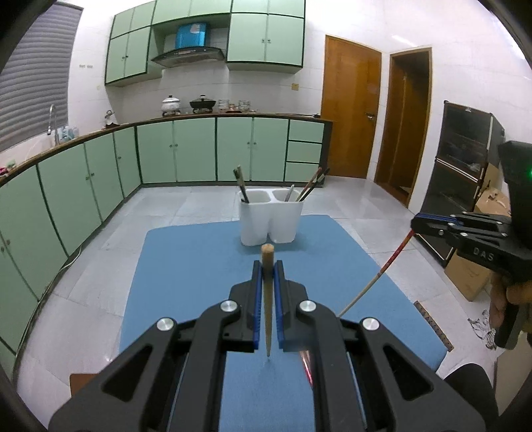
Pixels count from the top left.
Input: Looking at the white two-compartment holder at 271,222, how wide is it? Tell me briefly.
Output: About 14.6 cm across.
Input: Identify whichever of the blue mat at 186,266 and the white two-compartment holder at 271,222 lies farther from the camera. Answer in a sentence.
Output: The white two-compartment holder is the more distant one.
